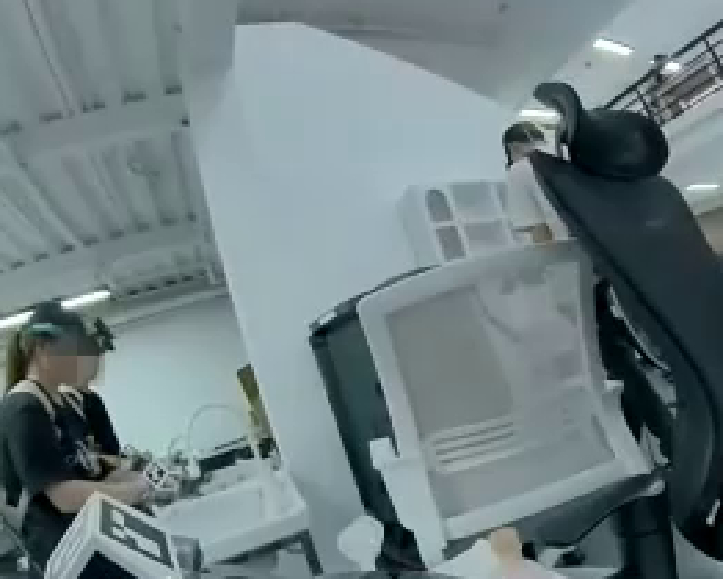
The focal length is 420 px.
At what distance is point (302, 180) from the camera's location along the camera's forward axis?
2.82 m

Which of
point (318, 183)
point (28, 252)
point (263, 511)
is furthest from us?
point (28, 252)

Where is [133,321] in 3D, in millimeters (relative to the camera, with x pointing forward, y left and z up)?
(4543, 2624, -295)

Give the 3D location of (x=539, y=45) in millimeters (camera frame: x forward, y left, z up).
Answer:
(6113, -2744, 4023)

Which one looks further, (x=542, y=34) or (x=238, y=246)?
(x=542, y=34)

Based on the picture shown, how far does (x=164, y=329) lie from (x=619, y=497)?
503.2cm

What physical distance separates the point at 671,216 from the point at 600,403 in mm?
400

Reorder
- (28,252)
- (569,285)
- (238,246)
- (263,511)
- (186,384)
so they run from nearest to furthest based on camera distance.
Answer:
(569,285)
(263,511)
(238,246)
(28,252)
(186,384)

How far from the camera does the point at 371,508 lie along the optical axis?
155.0cm

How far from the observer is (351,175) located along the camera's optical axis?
296.7 centimetres

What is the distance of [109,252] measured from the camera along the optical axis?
3.72 m

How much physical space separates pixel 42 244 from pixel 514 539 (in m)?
4.30

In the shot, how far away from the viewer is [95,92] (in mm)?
2126

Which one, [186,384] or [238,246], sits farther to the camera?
[186,384]

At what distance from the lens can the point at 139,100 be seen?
7.658ft

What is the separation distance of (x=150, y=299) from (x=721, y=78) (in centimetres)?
751.0

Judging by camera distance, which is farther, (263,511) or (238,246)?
(238,246)

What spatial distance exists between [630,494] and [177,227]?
14.066 feet

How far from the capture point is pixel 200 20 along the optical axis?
1.70m

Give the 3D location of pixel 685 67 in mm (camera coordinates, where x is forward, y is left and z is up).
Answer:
(4528, -4209, 3192)

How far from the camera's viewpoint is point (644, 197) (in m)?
0.68

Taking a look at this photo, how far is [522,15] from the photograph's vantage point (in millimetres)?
5984

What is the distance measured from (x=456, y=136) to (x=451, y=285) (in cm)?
311.0
